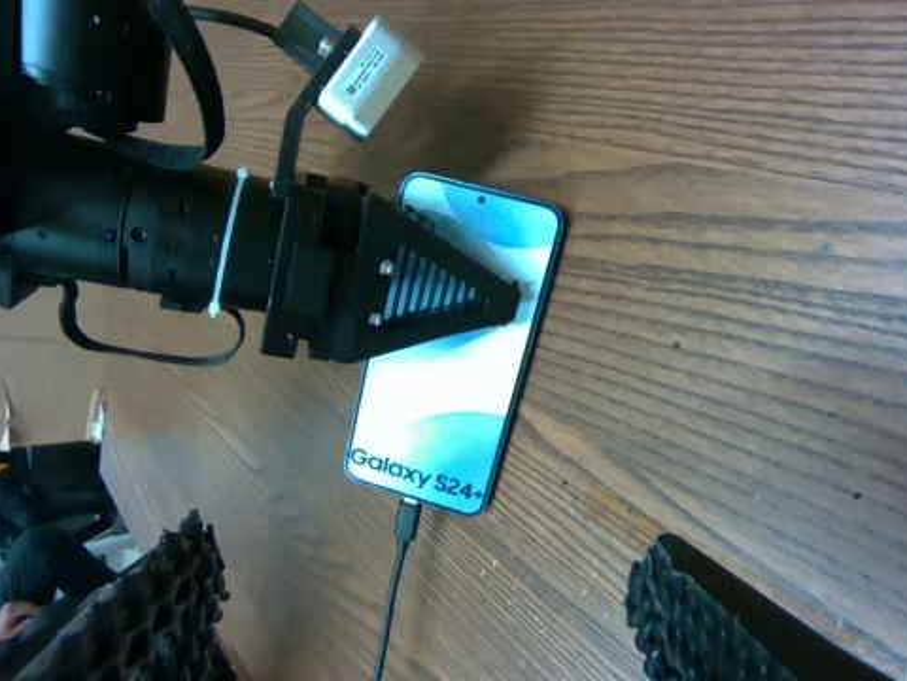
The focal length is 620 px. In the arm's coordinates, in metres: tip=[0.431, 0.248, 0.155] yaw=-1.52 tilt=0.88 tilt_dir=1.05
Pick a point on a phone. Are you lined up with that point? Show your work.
Phone: at (439, 396)
Where the gripper would land, going straight down: (787, 443)
Gap right in the picture ≈ -0.153 m
Gap up in the picture ≈ 0.007 m
Picture right, in the arm's axes = (cos(yaw), sin(yaw)) = (cos(-1.52), sin(-1.52)) = (0.051, -0.999)
Picture up, in the arm's axes = (-sin(yaw), cos(yaw)) = (0.999, 0.051)
Move = gap right × picture right + gap up × picture up = -0.153 × (0.051, -0.999) + 0.007 × (0.999, 0.051) = (-0.001, 0.153) m
Goal = tip + move = (0.431, 0.248) + (-0.001, 0.153) = (0.430, 0.401) m
Distance to move = √((-0.001)² + 0.153²) = 0.153 m
Lined up (within 0.02 m)? 0.153 ≥ 0.02, so no
